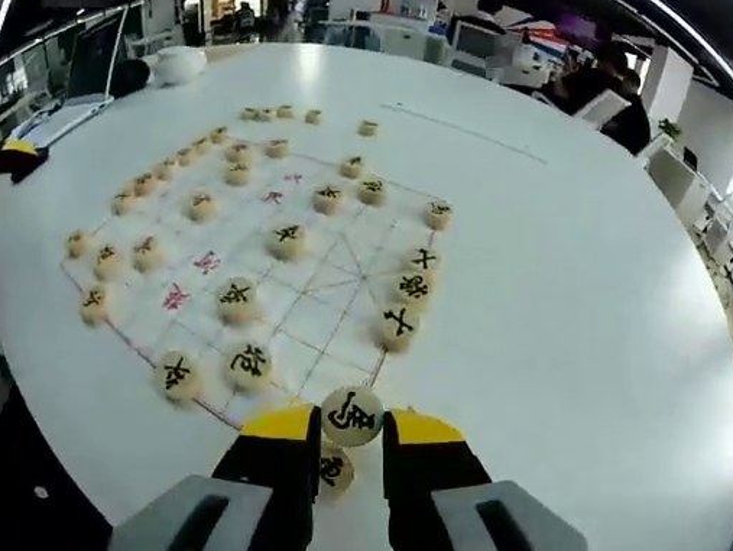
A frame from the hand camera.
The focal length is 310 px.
Check which of the broad white worktop at (576,278) and the surface at (234,339) is farther from the camera. Reply in plain English.
Answer: Looks like the broad white worktop at (576,278).
From the viewpoint of this shot, is the surface at (234,158) under 600 mm away? True or false?
Answer: True
Which is closer to where the photo was taken from, the surface at (360,127) or the surface at (114,353)? Reply in plain English.
Answer: That's the surface at (114,353).
How far is the thin chessboard sheet at (315,295) from me, looking through this camera? Reply in plain English.
Answer: I'd estimate 195 mm.
Depth estimate for the surface at (127,336), please. Reply in plain English.
Answer: 152 mm from the camera.
Let me know whether the surface at (440,71) is farther from the camera than 490 mm. True or false?
Answer: True
Along the viewing direction, how far away is the surface at (185,227)? Reply in plain English.
Answer: Its depth is about 219 mm.
